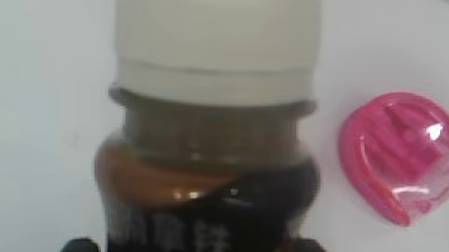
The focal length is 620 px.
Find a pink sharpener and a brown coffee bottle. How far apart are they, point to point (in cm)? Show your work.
Pink sharpener: pixel (408, 156), depth ≈ 20.5 cm
Brown coffee bottle: pixel (212, 206), depth ≈ 9.1 cm
Difference in the image plane ≈ 7.0 cm
Depth difference = 20.5 − 9.1 = 11.4 cm
Distance = √(difference in the image plane² + depth difference²) = √(7.0² + 11.4²) = 13.4 cm
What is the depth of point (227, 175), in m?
0.092
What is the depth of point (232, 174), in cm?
9.3
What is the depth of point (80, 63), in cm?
22.2
